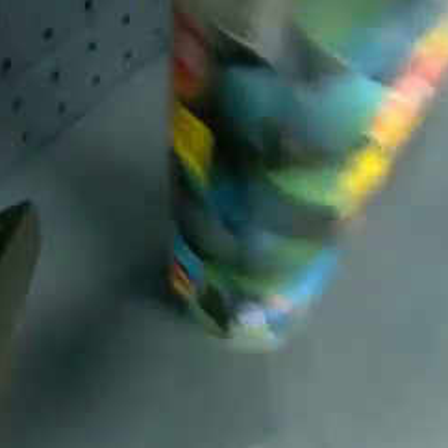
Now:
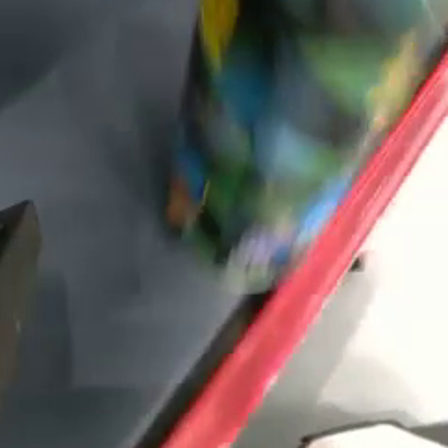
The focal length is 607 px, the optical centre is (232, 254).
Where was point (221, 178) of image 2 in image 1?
moved
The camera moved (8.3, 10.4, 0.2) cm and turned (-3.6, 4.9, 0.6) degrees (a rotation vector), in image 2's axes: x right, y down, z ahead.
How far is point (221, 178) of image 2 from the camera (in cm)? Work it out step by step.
Match in image 1: it moved, so can't triangulate
Depth ≈ 20.2 cm
